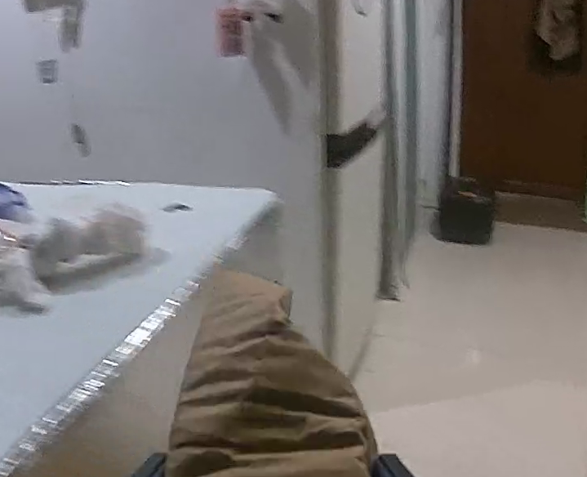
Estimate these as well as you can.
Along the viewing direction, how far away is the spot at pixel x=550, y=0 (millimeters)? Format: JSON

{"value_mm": 2763}

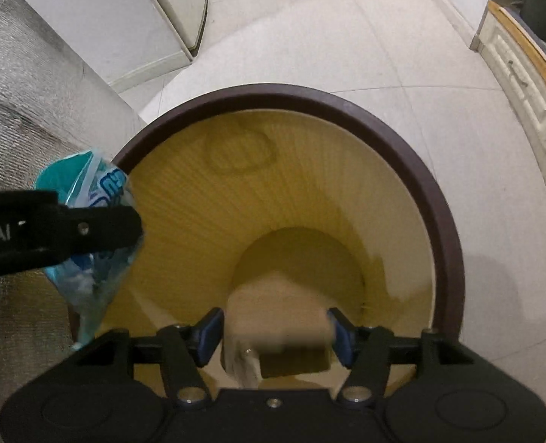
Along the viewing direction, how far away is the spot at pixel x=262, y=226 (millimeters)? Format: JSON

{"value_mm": 364}

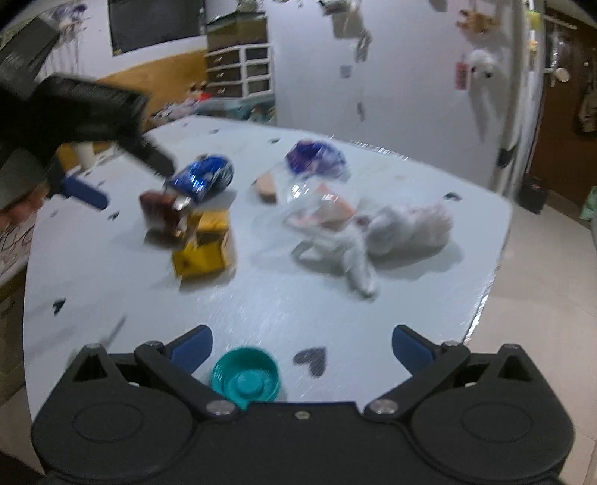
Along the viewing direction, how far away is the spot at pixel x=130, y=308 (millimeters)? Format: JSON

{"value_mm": 253}

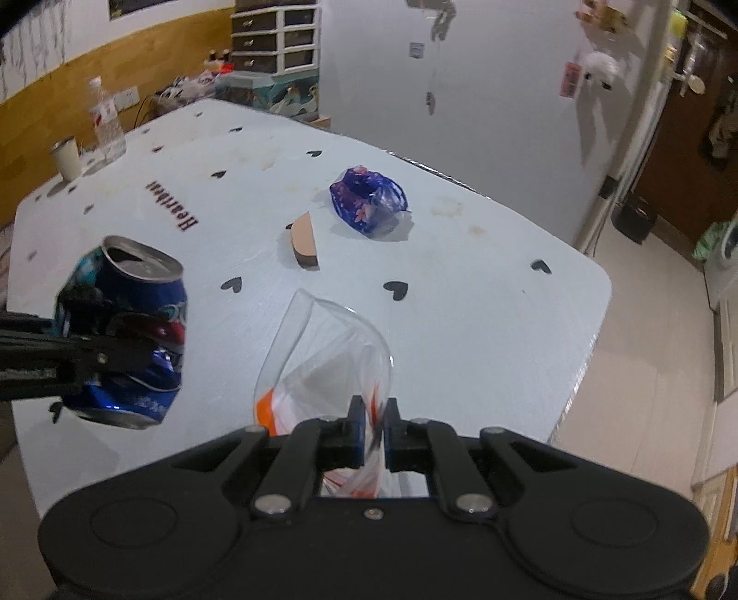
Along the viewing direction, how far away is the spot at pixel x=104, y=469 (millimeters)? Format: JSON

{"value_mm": 212}

